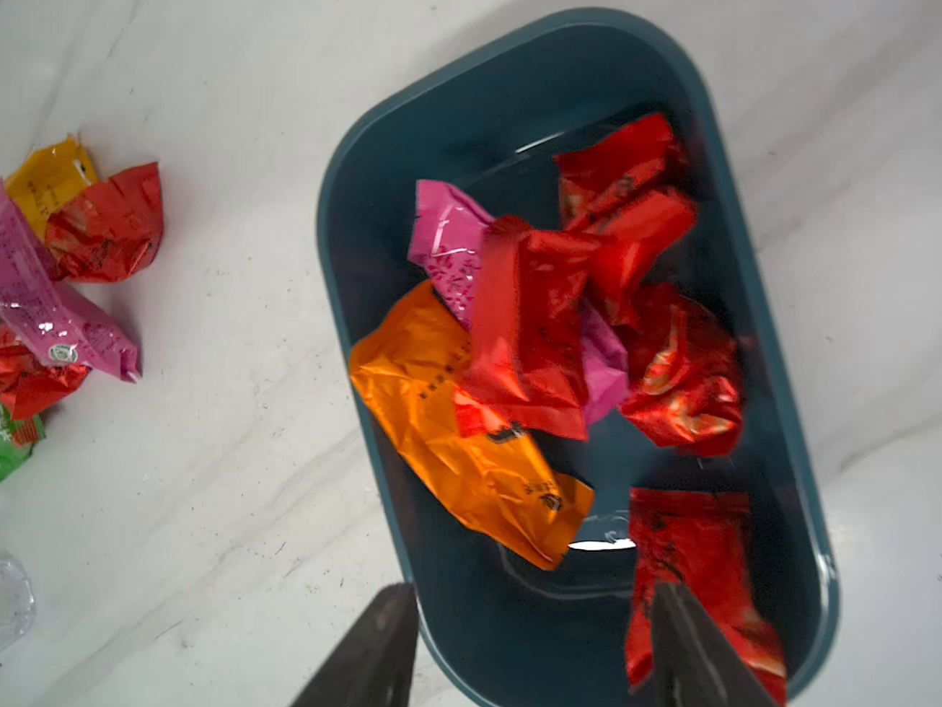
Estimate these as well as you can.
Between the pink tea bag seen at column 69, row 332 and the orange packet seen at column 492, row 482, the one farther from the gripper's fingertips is the pink tea bag.
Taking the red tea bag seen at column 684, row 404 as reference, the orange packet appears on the left side in the photo.
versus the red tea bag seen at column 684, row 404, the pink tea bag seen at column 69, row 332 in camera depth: farther
